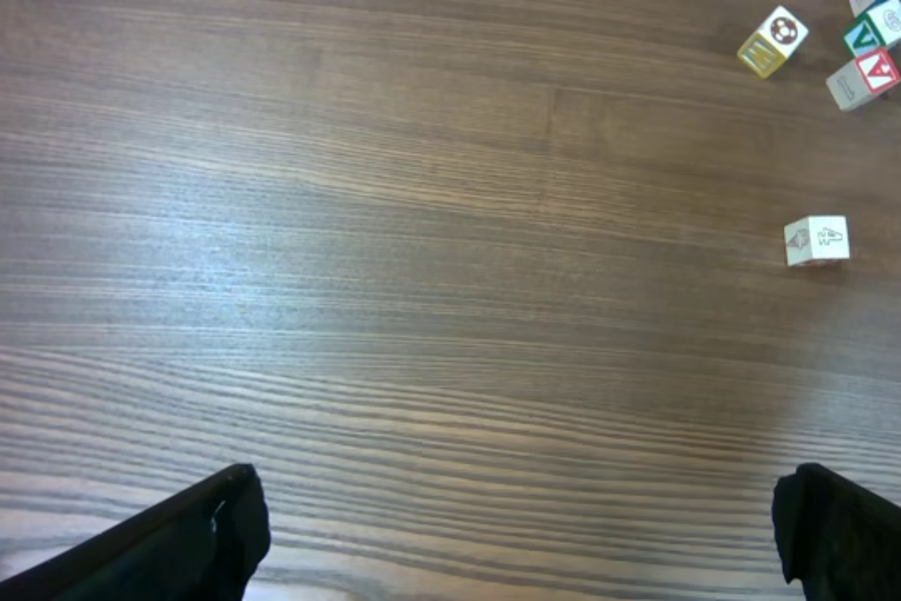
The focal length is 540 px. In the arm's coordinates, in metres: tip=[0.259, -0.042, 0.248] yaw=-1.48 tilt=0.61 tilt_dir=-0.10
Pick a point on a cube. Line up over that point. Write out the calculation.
Cube: pixel (816, 236)
Going straight down, the gripper lands at: (475, 411)
Offset right in the image ≈ 0.233 m
Offset up in the image ≈ 0.120 m
Image right, in the arm's axes = (cos(yaw), sin(yaw)) = (cos(-1.48), sin(-1.48)) = (0.091, -0.996)
Image up, in the arm's axes = (-sin(yaw), cos(yaw)) = (0.996, 0.091)
Move = offset right × image right + offset up × image up = 0.233 × (0.091, -0.996) + 0.120 × (0.996, 0.091) = (0.141, -0.221) m
New position = tip + move = (0.259, -0.042) + (0.141, -0.221) = (0.400, -0.263) m
Distance to move = √(0.141² + (-0.221)²) = 0.262 m
Lined up to begin with (within 0.02 m)? 0.262 ≥ 0.02, so no
